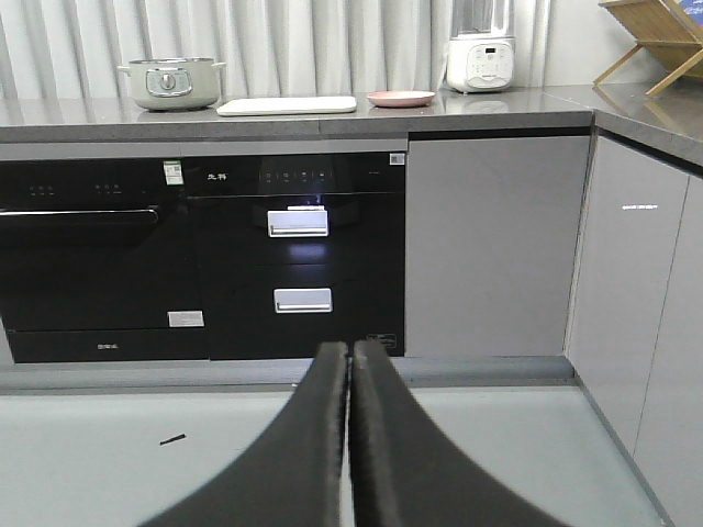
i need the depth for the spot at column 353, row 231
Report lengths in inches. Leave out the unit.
59.0
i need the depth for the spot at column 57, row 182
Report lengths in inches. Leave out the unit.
57.2
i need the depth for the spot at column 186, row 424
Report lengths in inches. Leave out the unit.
61.7
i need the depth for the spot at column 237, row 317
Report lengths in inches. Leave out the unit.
63.3
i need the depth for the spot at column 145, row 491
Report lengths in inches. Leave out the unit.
52.5
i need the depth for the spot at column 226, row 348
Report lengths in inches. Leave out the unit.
65.0
